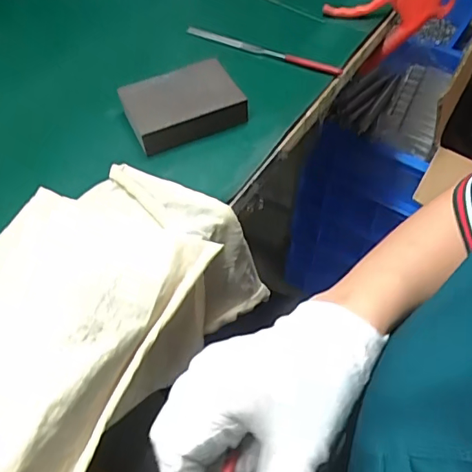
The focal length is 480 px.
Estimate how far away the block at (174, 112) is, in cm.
43.3
